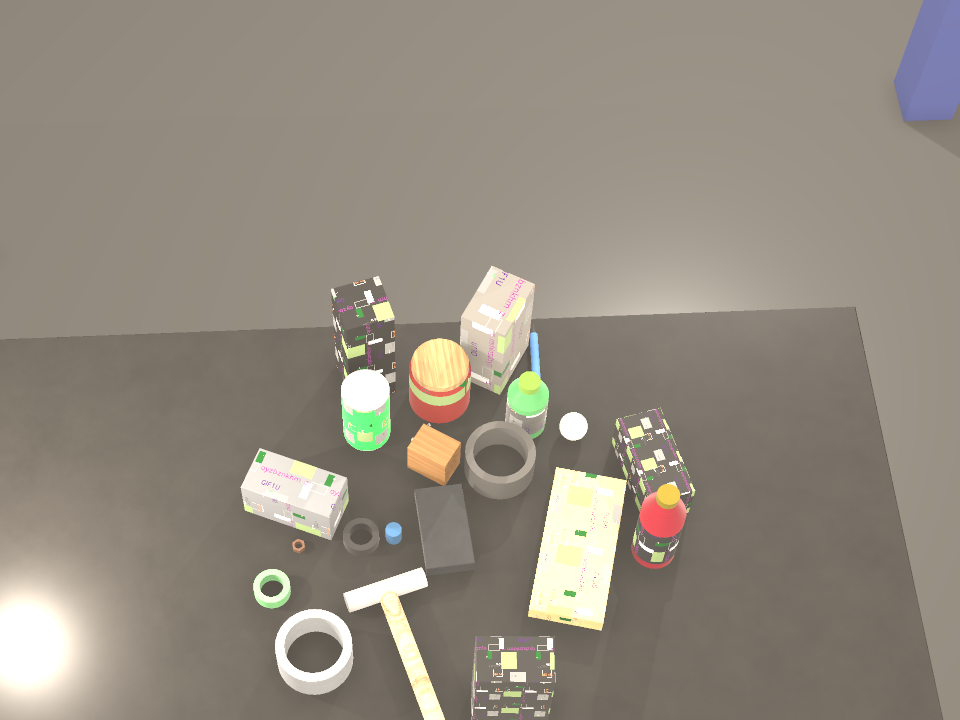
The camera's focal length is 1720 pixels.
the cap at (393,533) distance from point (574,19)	2.07 metres
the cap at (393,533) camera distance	2.33 metres
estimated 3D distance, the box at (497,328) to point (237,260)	1.47 metres
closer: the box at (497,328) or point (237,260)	The box at (497,328)
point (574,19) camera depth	4.09 metres
